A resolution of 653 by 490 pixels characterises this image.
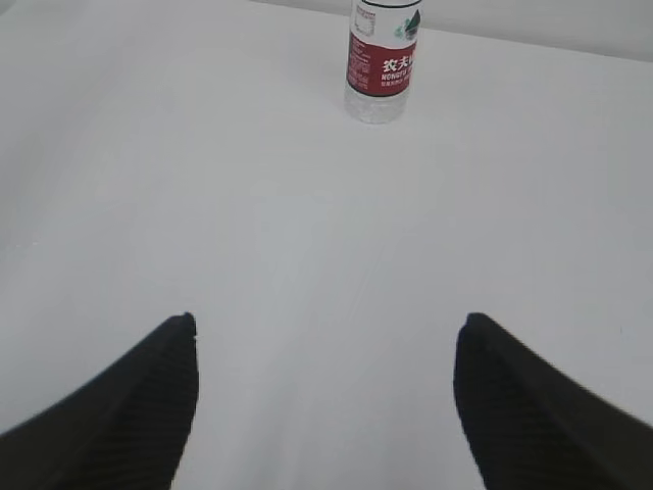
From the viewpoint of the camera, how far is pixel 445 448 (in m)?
0.317

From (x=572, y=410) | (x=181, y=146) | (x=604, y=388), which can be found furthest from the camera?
(x=181, y=146)

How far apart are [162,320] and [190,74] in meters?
0.295

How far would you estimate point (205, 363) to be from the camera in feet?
1.133

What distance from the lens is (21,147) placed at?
467mm

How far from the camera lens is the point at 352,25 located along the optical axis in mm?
444

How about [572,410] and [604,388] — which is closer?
[572,410]

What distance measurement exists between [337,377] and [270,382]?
0.148ft

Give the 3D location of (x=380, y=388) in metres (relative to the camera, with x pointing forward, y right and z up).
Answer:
(0.339, 0.035, -0.109)

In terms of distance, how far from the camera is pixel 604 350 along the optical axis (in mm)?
360

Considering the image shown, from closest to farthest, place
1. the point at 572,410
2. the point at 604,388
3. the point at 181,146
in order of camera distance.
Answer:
the point at 572,410
the point at 604,388
the point at 181,146

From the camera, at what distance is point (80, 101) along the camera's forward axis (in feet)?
1.670

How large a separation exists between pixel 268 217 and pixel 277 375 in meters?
0.138

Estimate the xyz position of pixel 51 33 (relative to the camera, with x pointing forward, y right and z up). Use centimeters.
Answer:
(57.6, -31.7, 22.1)

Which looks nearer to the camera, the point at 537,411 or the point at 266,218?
the point at 537,411

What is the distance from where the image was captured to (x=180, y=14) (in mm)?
611

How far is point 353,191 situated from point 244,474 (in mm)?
242

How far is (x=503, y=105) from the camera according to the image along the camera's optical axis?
52.7cm

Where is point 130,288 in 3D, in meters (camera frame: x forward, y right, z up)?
(0.380, -0.150, -0.047)

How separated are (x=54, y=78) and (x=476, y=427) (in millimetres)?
563

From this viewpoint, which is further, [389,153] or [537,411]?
[389,153]

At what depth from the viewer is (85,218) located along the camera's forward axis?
41.9 centimetres

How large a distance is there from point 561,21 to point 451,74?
0.161 meters
